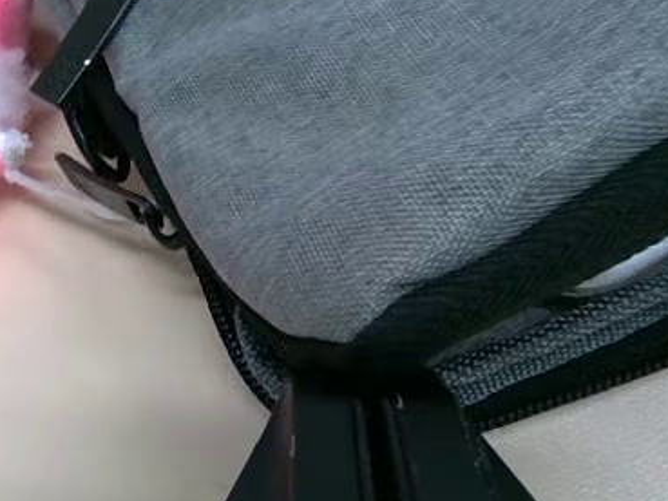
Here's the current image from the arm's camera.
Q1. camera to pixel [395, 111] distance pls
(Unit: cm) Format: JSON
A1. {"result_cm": 8.9}

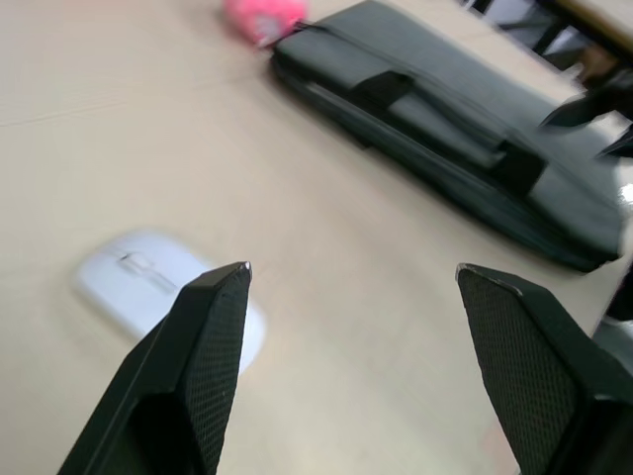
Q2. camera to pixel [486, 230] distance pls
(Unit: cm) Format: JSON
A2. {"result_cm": 33.8}

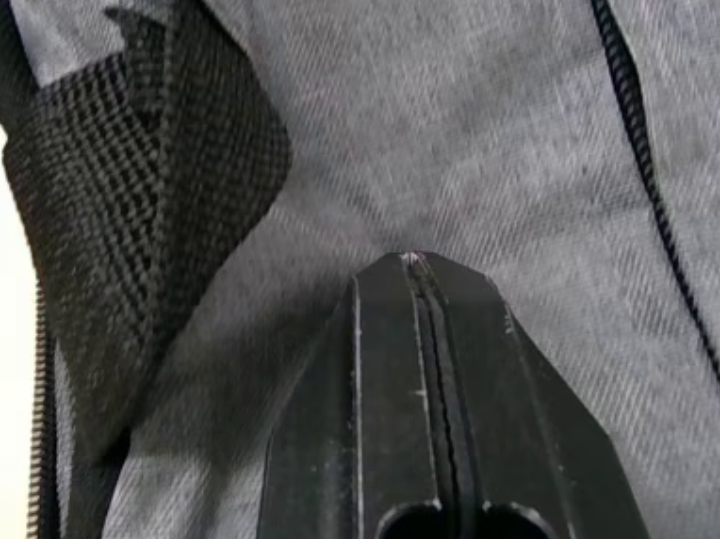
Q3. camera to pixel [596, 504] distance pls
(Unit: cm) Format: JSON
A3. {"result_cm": 6.3}

